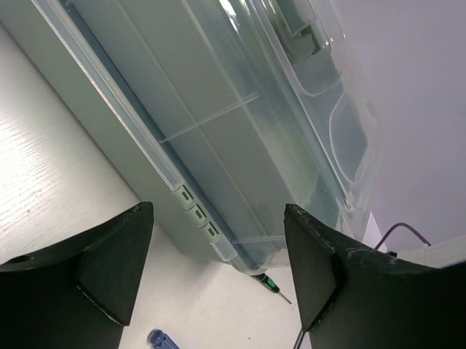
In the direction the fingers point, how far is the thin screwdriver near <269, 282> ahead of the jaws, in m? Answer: 0.072 meters
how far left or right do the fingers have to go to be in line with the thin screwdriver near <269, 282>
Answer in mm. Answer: 60 millimeters to the right
